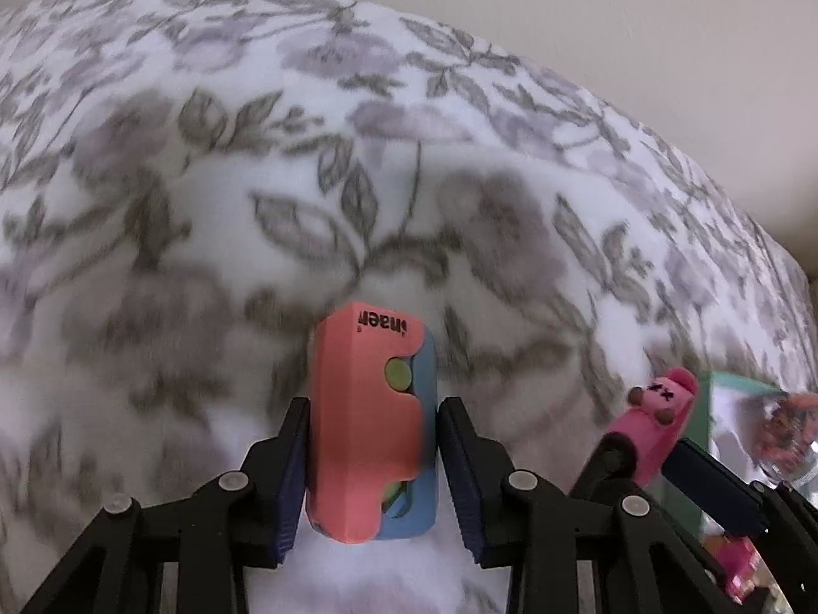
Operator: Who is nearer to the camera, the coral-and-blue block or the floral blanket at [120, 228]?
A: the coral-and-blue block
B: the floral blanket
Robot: A
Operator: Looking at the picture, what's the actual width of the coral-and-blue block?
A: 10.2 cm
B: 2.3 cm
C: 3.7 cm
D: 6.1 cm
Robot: C
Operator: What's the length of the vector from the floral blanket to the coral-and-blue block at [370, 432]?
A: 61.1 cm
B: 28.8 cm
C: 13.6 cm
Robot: C
